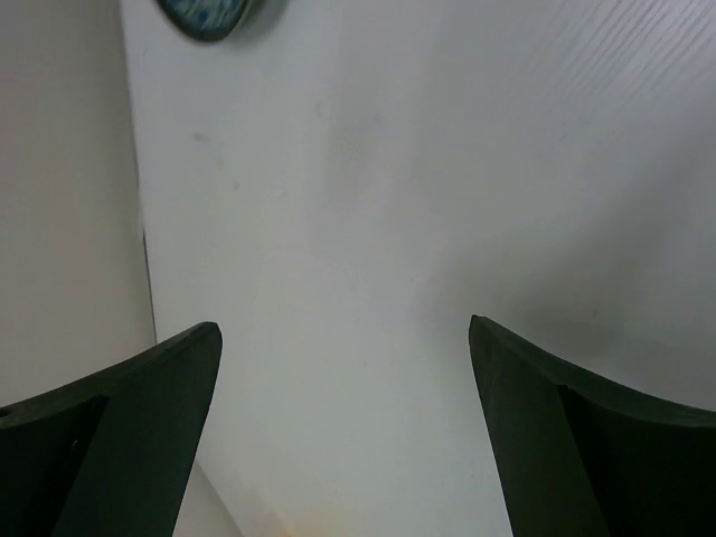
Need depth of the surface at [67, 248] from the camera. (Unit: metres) 0.514 m
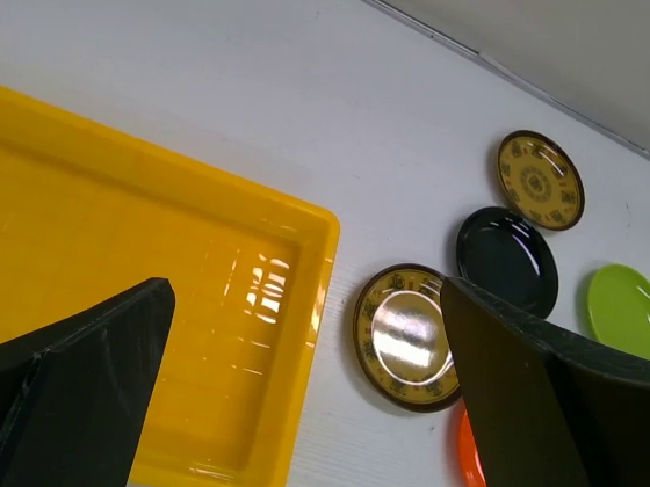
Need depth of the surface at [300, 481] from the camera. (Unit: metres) 0.393 m
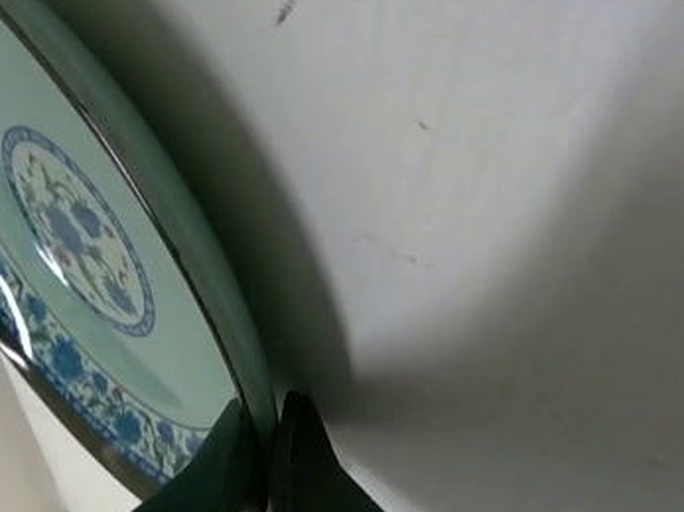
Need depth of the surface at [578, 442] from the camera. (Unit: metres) 0.101 m
